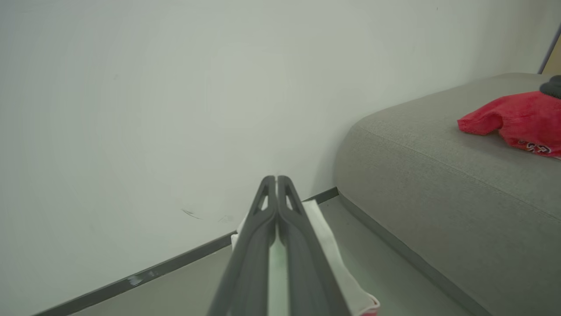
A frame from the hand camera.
Find the distance between the spot at (x=203, y=55) and the camera.
a) 42.1 cm
b) 134.0 cm
c) 23.6 cm
d) 75.1 cm
a) 42.1 cm
The spot at (x=300, y=111) from the spot at (x=203, y=55), distance?
a) 27.3 cm
b) 40.2 cm
a) 27.3 cm
If I'm looking through this camera, how far away is the spot at (x=416, y=189)?
a) 198.1 cm
b) 94.3 cm
c) 21.3 cm
d) 44.8 cm
d) 44.8 cm
Estimate the camera's range to the spot at (x=138, y=110).
a) 106.0 cm
b) 41.4 cm
c) 66.3 cm
d) 25.9 cm
b) 41.4 cm
Give me the depth of the spot at (x=211, y=239).
a) 121.8 cm
b) 64.5 cm
b) 64.5 cm
Measured from the camera, is the spot at (x=311, y=179) farther than the spot at (x=505, y=260)?
a) No
b) Yes
b) Yes
Is the spot at (x=300, y=111) nearer than 30 cm to the camera or not?
a) Yes
b) No
b) No
Between the spot at (x=211, y=239) and the spot at (x=138, y=110), how far is it?
a) 41.7 cm
b) 79.2 cm
a) 41.7 cm
